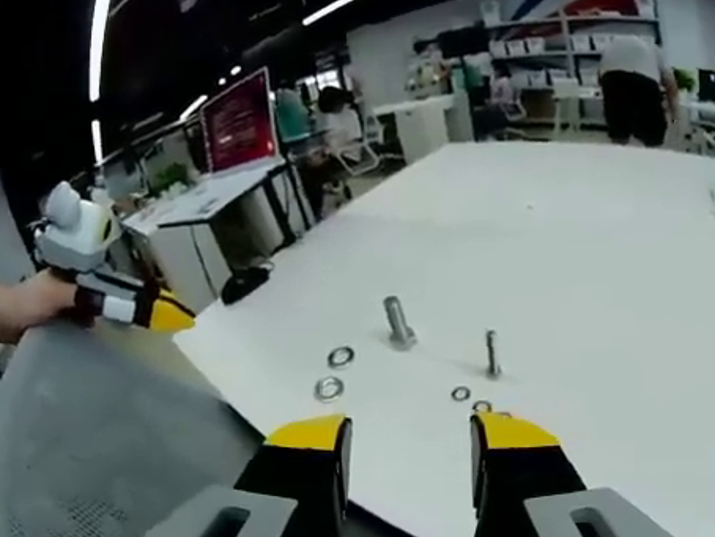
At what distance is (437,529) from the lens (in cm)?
19.6

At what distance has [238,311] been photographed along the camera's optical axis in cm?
59.1

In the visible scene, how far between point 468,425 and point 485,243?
0.34 m

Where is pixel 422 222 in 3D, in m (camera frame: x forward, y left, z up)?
(0.667, -0.132, 0.094)

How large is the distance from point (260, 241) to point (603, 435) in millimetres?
2280

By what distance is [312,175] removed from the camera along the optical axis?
8.304 ft

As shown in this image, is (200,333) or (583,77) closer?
(200,333)

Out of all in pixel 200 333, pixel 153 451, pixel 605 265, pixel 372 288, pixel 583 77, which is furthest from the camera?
pixel 583 77

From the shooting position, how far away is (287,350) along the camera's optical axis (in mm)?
453

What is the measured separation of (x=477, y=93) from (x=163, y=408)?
13.528 feet

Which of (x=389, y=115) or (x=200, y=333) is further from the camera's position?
(x=389, y=115)

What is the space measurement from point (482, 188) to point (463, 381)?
56.1 centimetres

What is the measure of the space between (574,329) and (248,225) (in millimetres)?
2177

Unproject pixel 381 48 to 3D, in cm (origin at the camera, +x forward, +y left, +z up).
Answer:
(481.6, -30.9, 378.0)

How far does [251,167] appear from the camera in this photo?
821 mm

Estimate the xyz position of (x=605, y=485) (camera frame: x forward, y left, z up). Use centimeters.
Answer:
(16.6, -18.9, -17.5)

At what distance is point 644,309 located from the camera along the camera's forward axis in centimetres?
29.0

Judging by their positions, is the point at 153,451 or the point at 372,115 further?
the point at 372,115

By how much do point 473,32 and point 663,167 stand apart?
3.29 meters

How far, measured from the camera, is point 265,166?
78.1 centimetres

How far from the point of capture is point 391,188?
93.1 centimetres

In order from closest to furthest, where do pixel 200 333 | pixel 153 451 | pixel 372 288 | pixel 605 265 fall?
pixel 153 451 → pixel 605 265 → pixel 372 288 → pixel 200 333

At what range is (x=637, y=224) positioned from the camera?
0.43 metres
